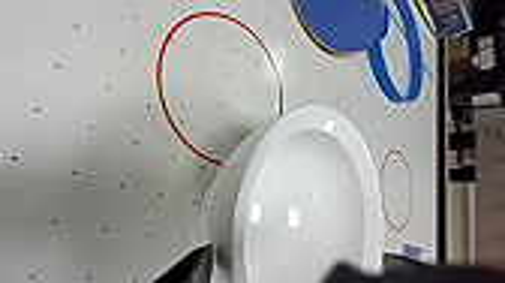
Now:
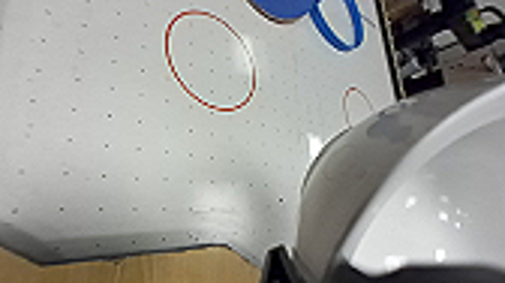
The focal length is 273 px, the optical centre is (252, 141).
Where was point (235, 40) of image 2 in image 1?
[268, 65]
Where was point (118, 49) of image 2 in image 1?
[74, 46]
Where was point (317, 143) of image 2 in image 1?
hidden
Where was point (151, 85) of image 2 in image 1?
[116, 114]
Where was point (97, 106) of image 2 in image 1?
out of view
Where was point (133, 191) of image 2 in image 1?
out of view
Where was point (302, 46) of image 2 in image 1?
[349, 87]
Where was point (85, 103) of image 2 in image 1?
out of view
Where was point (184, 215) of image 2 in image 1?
out of view
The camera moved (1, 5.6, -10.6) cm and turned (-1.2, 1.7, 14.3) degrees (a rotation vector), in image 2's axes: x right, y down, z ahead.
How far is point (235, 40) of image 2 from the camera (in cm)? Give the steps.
Match in image 1: (268, 65)
Lens distortion: small
Corrected for the turn = (268, 65) rotated by (1.2, -1.7, -14.3) degrees = (240, 58)
Parallax in y = 58 - 40 = 18 px
Pixels from centre = 58 - 141 = -83 px
Depth = (focal length · move down - pixels from centre · move ahead) / parallax = (273 · 5.6 - (-83) · (-10.6)) / 18 = (1528.8 - 879.8) / 18 = 649 / 18 = 36.1 cm
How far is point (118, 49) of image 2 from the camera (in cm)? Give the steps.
Match in image 1: (74, 46)
Lens distortion: small
Corrected for the turn = (74, 46) rotated by (1.2, -1.7, -14.3) degrees = (42, 87)
Parallax in x = 42 - 118 = -76 px
Pixels from centre = 42 - 252 = -210 px
Depth = (focal length · move right - pixels from centre · move ahead) / parallax = (273 · 1 - (-210) · (-10.6)) / (-76) = (273 - 2226) / (-76) = -1953 / (-76) = 25.7 cm
